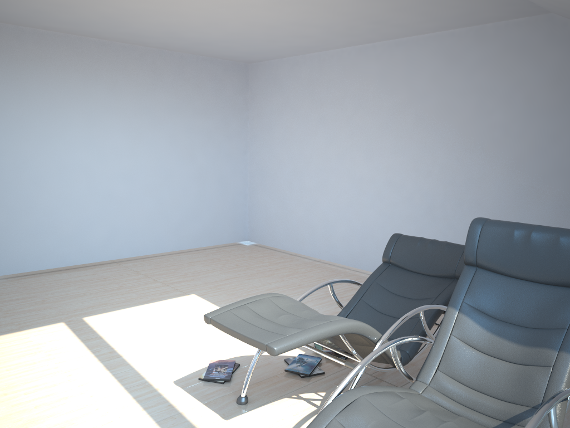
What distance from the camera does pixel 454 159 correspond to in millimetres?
5471

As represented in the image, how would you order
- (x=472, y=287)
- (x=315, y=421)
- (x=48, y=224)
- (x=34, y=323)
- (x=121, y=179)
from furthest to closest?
(x=121, y=179) > (x=48, y=224) > (x=34, y=323) > (x=472, y=287) > (x=315, y=421)

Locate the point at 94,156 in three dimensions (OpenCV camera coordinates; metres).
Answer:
(-2.48, -0.74, 6.44)

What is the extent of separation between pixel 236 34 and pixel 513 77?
3097mm

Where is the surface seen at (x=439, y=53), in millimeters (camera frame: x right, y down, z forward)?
(1724, -1792, 5508)

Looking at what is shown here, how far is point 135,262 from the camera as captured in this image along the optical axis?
681 centimetres

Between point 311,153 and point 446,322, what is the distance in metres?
4.62

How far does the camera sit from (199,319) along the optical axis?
4.68m

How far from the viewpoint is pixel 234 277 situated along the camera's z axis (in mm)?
6159

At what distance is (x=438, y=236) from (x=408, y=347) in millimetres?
2786

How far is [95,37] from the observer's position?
20.4ft

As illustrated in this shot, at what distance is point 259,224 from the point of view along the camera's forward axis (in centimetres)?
808

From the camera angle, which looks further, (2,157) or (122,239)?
(122,239)

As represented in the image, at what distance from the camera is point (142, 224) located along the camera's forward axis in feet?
23.0

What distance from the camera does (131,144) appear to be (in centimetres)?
675

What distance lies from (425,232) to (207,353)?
308 cm

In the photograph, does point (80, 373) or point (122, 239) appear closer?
point (80, 373)

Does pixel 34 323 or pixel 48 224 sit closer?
pixel 34 323

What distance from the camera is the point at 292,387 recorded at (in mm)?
3402

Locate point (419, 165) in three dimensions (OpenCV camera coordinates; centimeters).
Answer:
(158, -57, 580)

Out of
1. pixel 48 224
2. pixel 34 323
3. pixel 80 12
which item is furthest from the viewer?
pixel 48 224

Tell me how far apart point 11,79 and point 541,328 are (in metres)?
5.87

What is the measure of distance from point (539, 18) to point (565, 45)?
39cm
